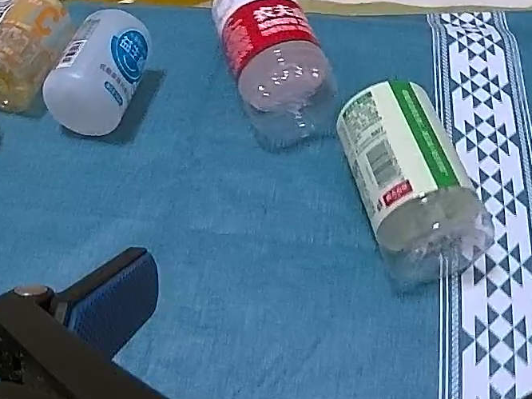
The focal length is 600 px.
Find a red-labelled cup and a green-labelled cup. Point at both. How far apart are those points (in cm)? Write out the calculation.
Red-labelled cup: pixel (275, 49), depth ≈ 36.8 cm
Green-labelled cup: pixel (410, 165), depth ≈ 31.0 cm
Gap in the image plane ≈ 10.2 cm
Depth gap = 36.8 − 31.0 = 5.8 cm
Total distance = √(gap in the image plane² + depth gap²) = √(10.2² + 5.8²) = 11.7 cm
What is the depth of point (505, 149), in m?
0.39
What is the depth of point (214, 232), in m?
0.35
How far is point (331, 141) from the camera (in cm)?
39.6
